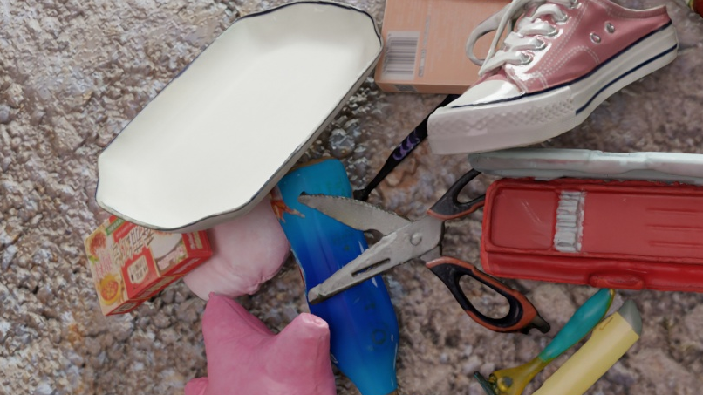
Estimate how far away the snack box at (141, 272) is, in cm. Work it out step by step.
Edges: (85, 251), (213, 251)
True size ≈ 11.0 cm
Size in pixels = 213 − 85 = 128 px
Focal length ≈ 800 px
Distance = focal length × true size ÷ size in pixels = 800 × 11.0 ÷ 128 = 68.8 cm
